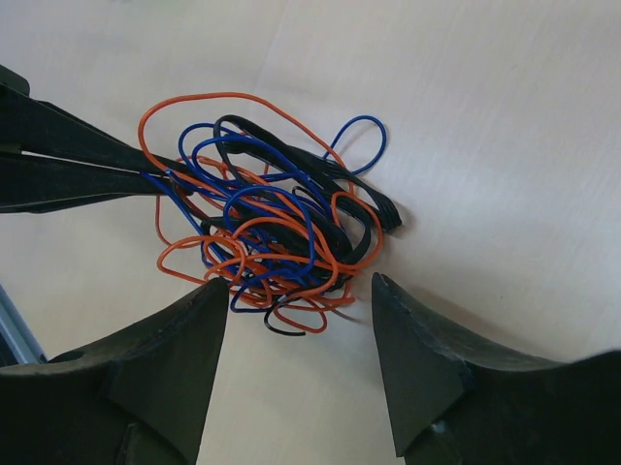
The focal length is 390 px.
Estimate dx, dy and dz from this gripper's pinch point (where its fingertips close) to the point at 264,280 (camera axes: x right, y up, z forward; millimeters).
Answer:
(-15, 0, 15)

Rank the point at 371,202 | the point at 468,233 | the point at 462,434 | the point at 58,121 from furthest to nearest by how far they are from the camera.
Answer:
the point at 371,202 → the point at 468,233 → the point at 58,121 → the point at 462,434

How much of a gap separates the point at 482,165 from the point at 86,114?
353 mm

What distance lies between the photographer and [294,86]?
0.712 feet

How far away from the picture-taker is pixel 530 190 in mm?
147

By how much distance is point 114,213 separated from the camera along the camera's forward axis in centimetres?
31.1

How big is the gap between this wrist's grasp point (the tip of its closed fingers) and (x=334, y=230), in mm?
34

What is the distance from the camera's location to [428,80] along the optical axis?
0.570ft

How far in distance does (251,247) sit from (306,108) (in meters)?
0.092

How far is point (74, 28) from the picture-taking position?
385mm

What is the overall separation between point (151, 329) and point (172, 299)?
0.590 feet

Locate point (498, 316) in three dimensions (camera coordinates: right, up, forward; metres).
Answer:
(0.073, -0.032, 0.150)

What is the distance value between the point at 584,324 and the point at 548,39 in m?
0.109

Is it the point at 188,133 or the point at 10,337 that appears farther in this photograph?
the point at 10,337

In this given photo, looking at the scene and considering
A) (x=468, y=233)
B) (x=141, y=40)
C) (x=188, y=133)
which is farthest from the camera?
(x=141, y=40)

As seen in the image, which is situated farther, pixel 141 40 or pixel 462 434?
pixel 141 40

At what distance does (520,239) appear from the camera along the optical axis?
0.147 meters

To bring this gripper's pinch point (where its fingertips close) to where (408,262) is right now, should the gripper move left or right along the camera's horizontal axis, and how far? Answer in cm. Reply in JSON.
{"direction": "right", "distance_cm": 4.8}

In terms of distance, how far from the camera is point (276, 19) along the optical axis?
23.0 cm

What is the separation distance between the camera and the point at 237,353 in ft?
0.736

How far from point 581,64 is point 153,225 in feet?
0.866

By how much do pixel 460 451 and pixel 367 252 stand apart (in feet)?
0.390

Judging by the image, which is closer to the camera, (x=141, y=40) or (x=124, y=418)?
(x=124, y=418)

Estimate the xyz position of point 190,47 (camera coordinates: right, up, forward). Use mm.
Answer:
(-88, 135, 274)

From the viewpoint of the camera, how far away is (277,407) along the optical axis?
20.5 cm

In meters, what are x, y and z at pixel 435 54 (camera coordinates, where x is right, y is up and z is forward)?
(0.056, 0.082, 0.173)

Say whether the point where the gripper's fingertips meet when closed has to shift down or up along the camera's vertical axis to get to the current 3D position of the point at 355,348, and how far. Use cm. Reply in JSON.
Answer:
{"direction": "down", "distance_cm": 3.5}
